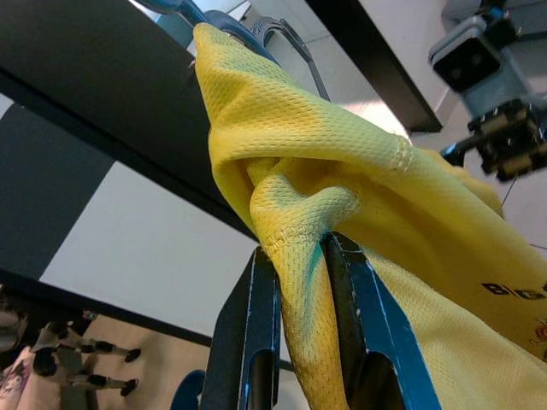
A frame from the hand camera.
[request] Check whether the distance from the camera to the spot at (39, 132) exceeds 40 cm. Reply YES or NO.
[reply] YES
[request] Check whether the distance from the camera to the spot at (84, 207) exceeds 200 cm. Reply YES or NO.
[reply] NO
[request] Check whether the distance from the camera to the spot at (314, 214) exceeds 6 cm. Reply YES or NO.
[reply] YES
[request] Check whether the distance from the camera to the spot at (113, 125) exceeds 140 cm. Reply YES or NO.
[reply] NO
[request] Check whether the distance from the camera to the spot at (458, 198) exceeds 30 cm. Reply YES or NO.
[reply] NO
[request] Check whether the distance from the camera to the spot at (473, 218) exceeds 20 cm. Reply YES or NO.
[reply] NO
